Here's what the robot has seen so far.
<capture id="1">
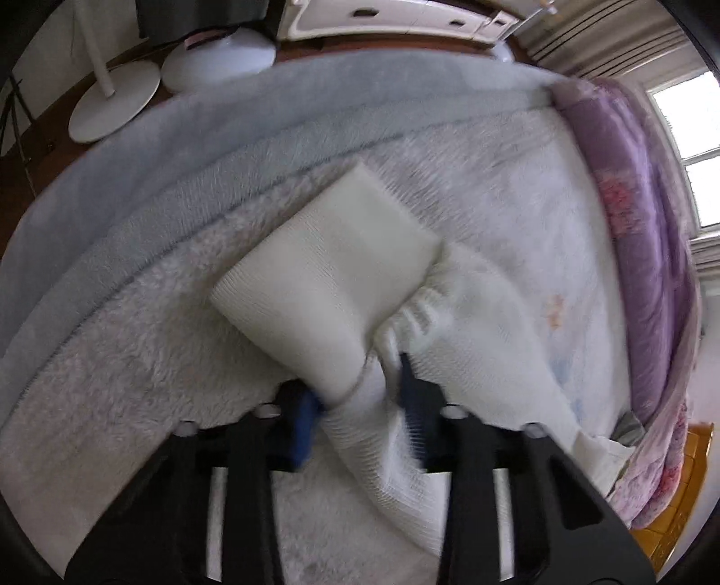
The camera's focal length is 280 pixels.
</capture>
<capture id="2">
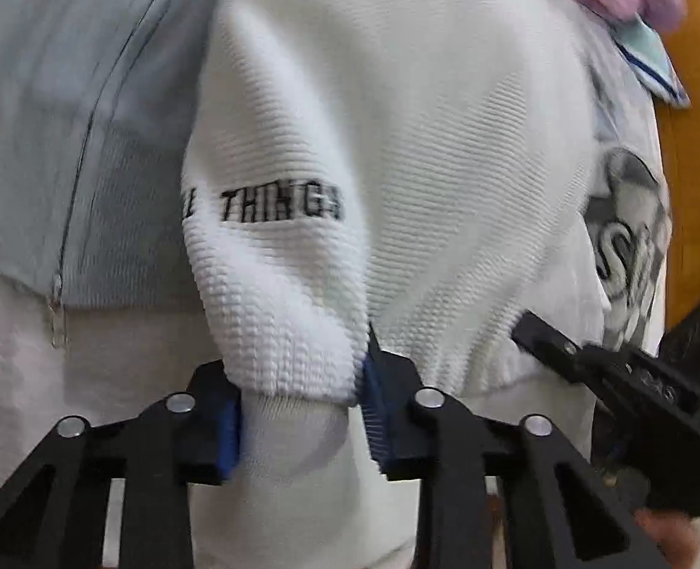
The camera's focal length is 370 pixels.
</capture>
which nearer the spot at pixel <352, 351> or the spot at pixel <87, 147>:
The spot at pixel <352, 351>.
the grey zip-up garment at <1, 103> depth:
93 mm.
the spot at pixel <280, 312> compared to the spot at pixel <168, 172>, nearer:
The spot at pixel <280, 312>.
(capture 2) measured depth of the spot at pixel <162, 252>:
148 mm.
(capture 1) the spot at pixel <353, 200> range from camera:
133 mm.
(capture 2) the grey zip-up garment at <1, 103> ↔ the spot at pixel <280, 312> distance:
159 mm.
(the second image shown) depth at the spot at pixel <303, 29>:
94 mm.
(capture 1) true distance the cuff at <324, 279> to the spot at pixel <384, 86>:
149 mm.
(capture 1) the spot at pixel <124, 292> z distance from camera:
103 mm.
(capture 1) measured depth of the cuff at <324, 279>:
117 mm.
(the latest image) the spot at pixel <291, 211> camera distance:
91 mm.
